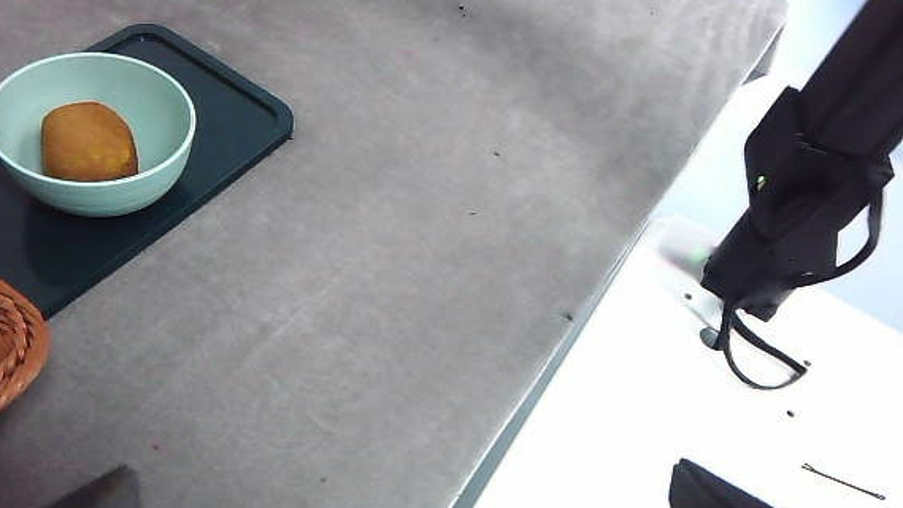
When packing items in order from the camera's right side to its left side, would the gripper be packed before the yellow-brown fruit?
Answer: Yes.
If this image were split down the middle into two tiles, which tile would lack the bowl at [29, 186], left or right?
Answer: Right.
